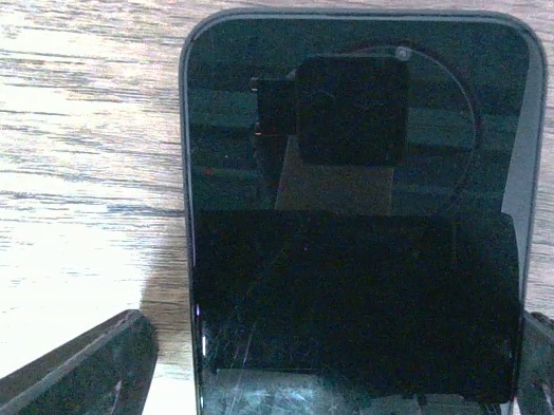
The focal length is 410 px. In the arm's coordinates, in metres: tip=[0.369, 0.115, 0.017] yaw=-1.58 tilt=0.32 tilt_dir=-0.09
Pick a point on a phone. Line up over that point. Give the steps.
Phone: at (362, 143)
Going straight down, the gripper lands at: (332, 336)
Offset right in the picture ~ 0.006 m
Offset up in the picture ~ 0.045 m
Picture right, in the arm's axes = (cos(yaw), sin(yaw)) = (cos(-1.58), sin(-1.58)) = (-0.009, -1.000)
Picture up, in the arm's axes = (-sin(yaw), cos(yaw)) = (1.000, -0.009)
Move = offset right * picture right + offset up * picture up = 0.006 * (-0.009, -1.000) + 0.045 * (1.000, -0.009) = (0.045, -0.006) m
Target = tip + move = (0.369, 0.115) + (0.045, -0.006) = (0.414, 0.109) m
Distance to move = sqrt(0.045**2 + (-0.006)**2) = 0.045 m
Lined up to begin with (within 0.02 m)? 0.045 >= 0.02, so no
